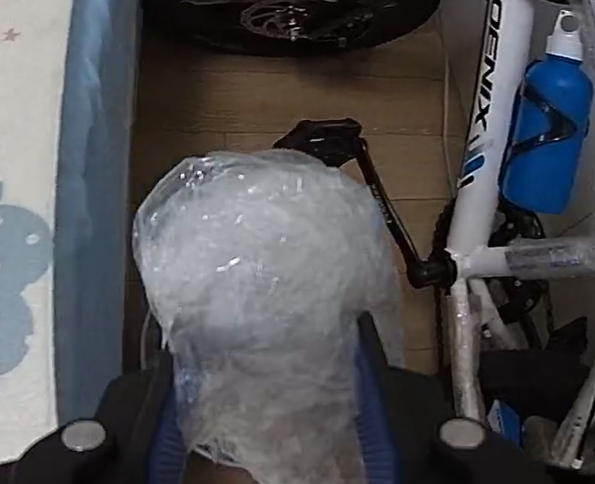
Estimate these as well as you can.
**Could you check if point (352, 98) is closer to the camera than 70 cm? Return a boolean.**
False

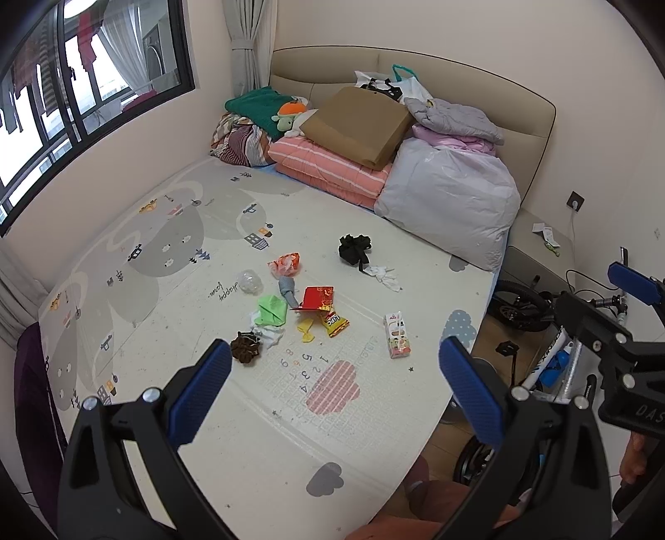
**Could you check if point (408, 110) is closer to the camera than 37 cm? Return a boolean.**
False

